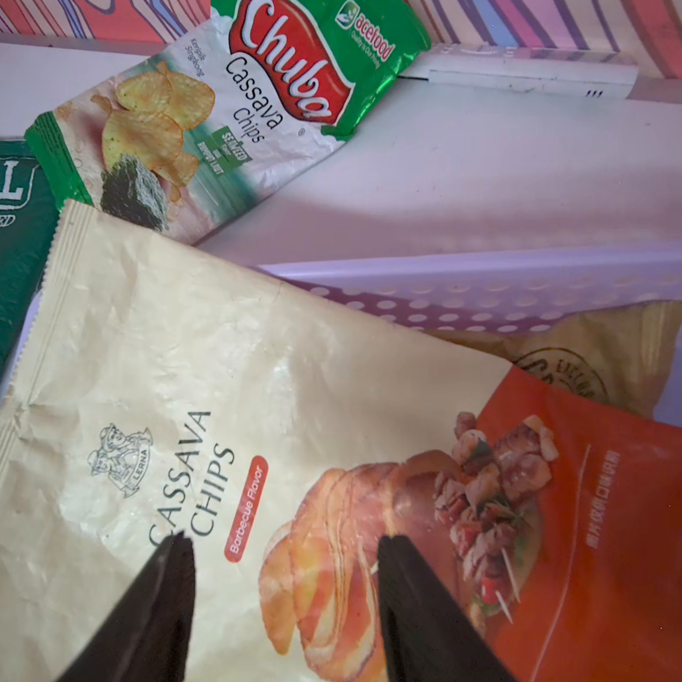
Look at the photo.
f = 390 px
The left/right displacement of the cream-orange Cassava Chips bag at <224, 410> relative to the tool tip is 3.0 cm to the left.
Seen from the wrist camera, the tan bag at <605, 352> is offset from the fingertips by 13.0 cm to the right.
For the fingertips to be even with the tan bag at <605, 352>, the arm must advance 8.3 cm.
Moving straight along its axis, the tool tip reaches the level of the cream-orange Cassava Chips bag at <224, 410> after 7.0 cm.
